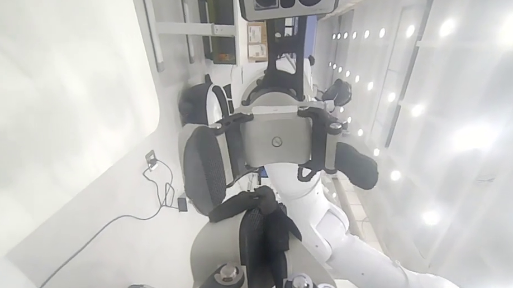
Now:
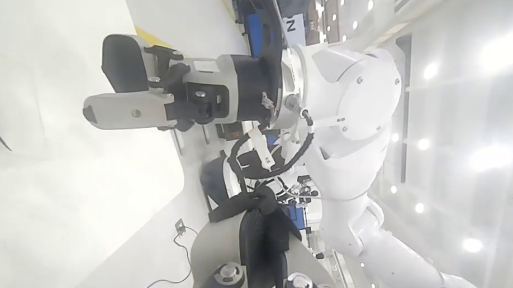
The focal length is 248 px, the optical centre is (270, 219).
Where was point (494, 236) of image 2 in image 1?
[452, 213]
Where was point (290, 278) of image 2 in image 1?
moved
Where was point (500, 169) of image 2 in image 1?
[479, 151]
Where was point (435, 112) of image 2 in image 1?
[438, 77]
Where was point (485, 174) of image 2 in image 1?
[464, 153]
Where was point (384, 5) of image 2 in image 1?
out of view
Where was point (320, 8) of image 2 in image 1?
out of view
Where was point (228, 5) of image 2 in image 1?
out of view
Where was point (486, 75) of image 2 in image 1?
[500, 45]
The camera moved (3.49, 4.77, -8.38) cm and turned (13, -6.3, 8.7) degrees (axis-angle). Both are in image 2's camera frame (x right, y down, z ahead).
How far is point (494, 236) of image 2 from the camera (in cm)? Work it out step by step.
In image 1: (452, 213)
Lens distortion: small
Corrected for the turn = (452, 213) rotated by (-13, 6.3, -8.7) degrees = (501, 239)
Disparity in x = 501 − 494 = 7 px, too small to triangulate
Depth ≈ 397.7 cm
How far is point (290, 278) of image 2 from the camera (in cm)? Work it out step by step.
In image 1: it moved, so can't triangulate
Depth ≈ 9.3 cm
